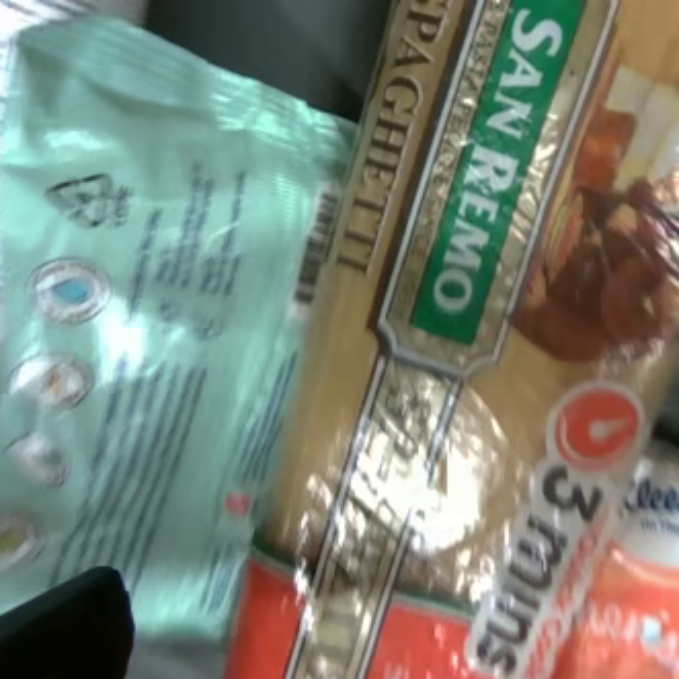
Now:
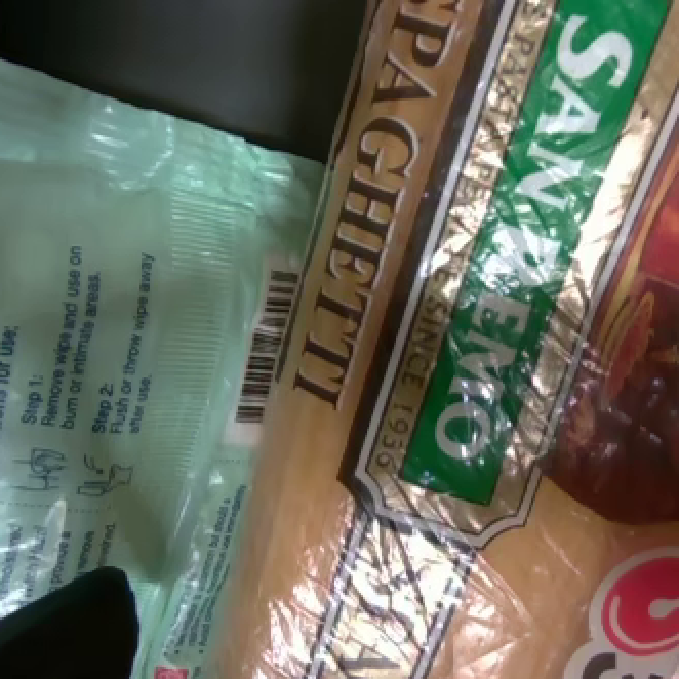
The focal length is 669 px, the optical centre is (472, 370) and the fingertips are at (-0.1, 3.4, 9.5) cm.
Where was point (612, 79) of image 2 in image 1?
[549, 51]
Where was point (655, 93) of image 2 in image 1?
[577, 59]
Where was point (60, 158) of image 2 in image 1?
[191, 105]
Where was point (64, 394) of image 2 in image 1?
[184, 262]
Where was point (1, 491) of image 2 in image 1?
[139, 329]
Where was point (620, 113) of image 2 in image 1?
[555, 73]
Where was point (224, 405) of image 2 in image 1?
[286, 286]
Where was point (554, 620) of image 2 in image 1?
[521, 438]
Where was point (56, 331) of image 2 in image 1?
[183, 216]
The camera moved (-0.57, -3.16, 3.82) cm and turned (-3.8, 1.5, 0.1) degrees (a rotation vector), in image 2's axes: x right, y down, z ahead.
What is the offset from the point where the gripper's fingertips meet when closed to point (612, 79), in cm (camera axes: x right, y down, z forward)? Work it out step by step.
In image 1: (549, 51)
Lens distortion: small
Without the rotation = (549, 51) rotated by (3.8, -1.5, -0.1) degrees = (533, -4)
Shift in y = -4 − 79 = -83 px
Pixels from centre = -4 − 370 = -374 px
Depth = (focal length × move down − pixels from centre × move ahead) ÷ shift = (669 × (-3.16) − (-374) × 3.82) ÷ (-83) = (-2114.04 − (-1428.68)) ÷ (-83) = -685.36 ÷ (-83) = 8.3 cm
Right of the camera = (x − centre x) × depth ÷ focal length = (612 − 472) × 8.3 ÷ 669 = 1.7 cm
Down from the camera = (y − centre y) × depth ÷ focal length = (79 − 370) × 8.3 ÷ 669 = -3.6 cm
From the fingertips = (right, down, depth) − fingertips = (1.7, -3.6, 8.3) − (-0.1, 3.4, 9.5) = (1.8, -7.0, -1.2) cm
Is that point where the fingertips would close? no
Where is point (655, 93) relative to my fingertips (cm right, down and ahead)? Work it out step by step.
In image 1: (577, 59)
Lens distortion: small
Without the rotation = (577, 59) rotated by (3.8, -1.5, -0.1) degrees = (562, 4)
Shift in x = 562 − 655 = -93 px
Pixels from centre = 562 − 472 = 90 px
Depth = (focal length × move right − pixels from centre × move ahead) ÷ shift = (669 × (-0.57) − 90 × 3.82) ÷ (-93) = (-381.33 − 343.8) ÷ (-93) = -725.13 ÷ (-93) = 7.8 cm
Right of the camera = (x − centre x) × depth ÷ focal length = (655 − 472) × 7.8 ÷ 669 = 2.1 cm
Down from the camera = (y − centre y) × depth ÷ focal length = (93 − 370) × 7.8 ÷ 669 = -3.2 cm
From the fingertips = (right, down, depth) − fingertips = (2.1, -3.2, 7.8) − (-0.1, 3.4, 9.5) = (2.2, -6.6, -1.7) cm
Is that point where the fingertips would close? no
